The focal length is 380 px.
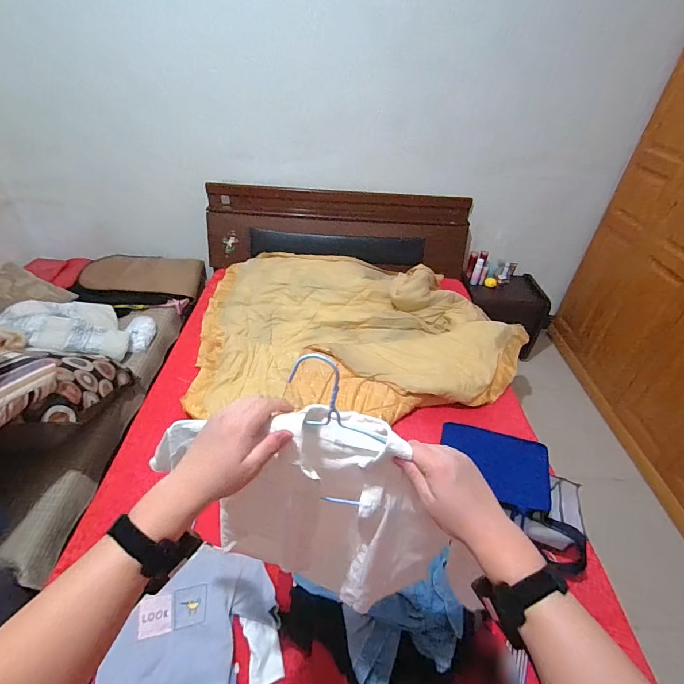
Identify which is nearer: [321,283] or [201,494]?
[201,494]

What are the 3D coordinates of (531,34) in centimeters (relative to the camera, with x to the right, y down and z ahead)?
(97.1, -157.9, 195.2)

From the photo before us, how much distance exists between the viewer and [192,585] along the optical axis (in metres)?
0.978

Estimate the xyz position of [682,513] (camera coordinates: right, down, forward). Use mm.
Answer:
(1603, 808, 1791)

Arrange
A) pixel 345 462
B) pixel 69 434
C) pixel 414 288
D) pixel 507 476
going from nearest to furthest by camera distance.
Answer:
pixel 345 462
pixel 507 476
pixel 69 434
pixel 414 288

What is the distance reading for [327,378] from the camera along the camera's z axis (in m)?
1.532

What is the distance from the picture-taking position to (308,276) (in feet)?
6.876

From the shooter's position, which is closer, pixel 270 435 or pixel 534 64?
pixel 270 435

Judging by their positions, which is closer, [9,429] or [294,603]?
[294,603]

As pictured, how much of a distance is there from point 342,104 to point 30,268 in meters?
2.132

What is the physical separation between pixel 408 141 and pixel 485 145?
0.466 m

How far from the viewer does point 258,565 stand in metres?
0.998

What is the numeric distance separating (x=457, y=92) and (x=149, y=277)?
2.081 metres

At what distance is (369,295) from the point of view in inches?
81.37

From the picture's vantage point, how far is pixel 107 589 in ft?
1.169

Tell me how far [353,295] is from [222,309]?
69.4 cm

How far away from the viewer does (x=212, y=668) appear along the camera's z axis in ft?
2.831

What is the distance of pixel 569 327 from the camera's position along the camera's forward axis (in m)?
2.544

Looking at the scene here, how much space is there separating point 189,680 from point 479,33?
2.883 metres

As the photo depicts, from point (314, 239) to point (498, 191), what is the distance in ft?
3.913

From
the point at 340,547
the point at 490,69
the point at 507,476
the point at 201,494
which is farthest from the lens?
the point at 490,69

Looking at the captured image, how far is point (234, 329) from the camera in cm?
184.5

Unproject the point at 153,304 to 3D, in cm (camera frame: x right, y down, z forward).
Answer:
(-103.1, -20.6, 208.4)
